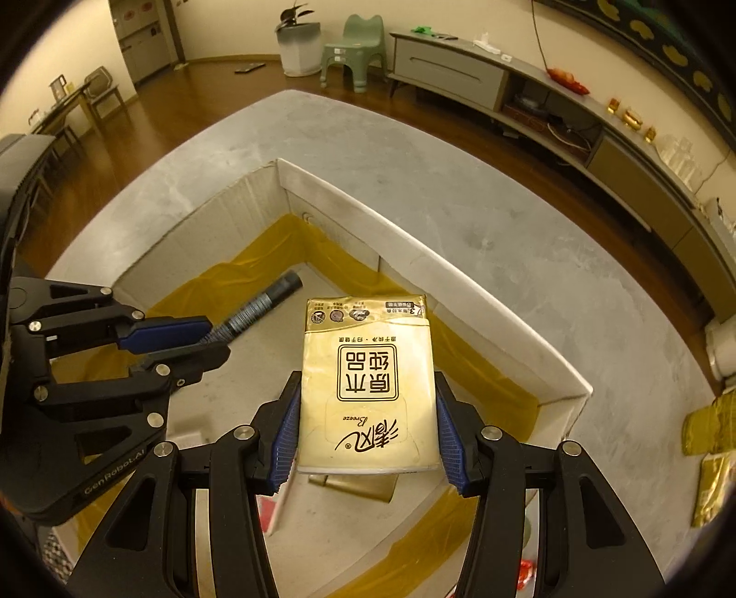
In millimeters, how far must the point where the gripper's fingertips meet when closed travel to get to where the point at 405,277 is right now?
60

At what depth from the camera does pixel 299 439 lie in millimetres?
94

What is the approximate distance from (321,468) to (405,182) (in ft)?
1.059

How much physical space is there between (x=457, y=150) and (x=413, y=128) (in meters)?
0.087

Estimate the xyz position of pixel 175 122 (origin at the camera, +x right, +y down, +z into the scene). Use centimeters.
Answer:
(-143.1, -138.3, 145.3)

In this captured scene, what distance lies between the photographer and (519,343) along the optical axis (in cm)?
11.6

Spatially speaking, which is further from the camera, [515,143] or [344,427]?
[515,143]

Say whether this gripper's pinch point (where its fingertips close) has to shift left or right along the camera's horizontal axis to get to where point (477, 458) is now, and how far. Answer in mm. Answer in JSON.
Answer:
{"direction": "right", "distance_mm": 31}

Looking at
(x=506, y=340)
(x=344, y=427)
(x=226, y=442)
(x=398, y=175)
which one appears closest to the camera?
(x=226, y=442)

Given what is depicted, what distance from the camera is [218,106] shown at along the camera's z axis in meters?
1.475

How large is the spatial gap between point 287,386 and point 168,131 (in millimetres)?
2272

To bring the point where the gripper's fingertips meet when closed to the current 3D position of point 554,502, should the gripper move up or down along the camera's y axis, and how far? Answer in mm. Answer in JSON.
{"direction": "down", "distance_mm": 17}

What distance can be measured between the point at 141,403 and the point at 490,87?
1.492m

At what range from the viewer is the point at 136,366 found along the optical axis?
9.5 centimetres

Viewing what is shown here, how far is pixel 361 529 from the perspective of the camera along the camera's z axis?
0.543 feet

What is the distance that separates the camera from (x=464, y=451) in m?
0.069

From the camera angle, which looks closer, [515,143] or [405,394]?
[405,394]

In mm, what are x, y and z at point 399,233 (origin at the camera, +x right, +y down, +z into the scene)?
(17, -33, 129)

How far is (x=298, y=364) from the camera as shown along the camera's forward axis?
0.225 m

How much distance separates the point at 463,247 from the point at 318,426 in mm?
244

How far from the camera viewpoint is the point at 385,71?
4.683 ft

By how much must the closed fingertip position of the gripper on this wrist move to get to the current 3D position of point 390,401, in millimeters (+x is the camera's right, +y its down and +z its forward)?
(8, -1, -31)

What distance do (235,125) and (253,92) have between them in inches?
68.41

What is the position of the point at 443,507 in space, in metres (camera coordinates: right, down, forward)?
(0.051, 0.132, 0.145)

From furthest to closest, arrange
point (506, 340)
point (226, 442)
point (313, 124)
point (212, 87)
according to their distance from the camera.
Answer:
1. point (212, 87)
2. point (313, 124)
3. point (506, 340)
4. point (226, 442)

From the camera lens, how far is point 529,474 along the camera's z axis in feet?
0.197
